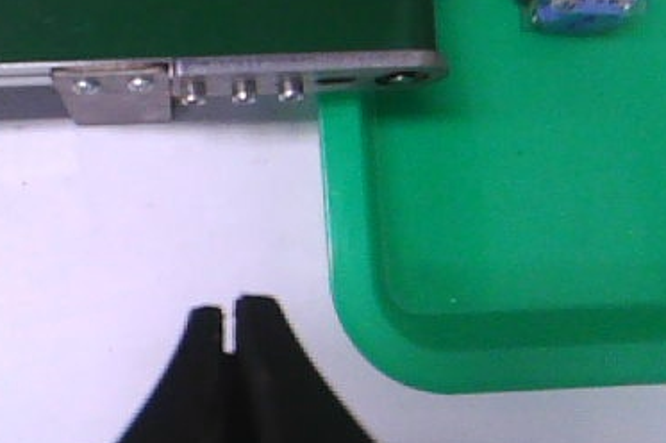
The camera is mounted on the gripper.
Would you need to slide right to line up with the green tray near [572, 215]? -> yes
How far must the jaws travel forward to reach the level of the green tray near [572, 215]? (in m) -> 0.188 m
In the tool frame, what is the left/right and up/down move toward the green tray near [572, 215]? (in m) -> right 0.119 m, down 0.068 m
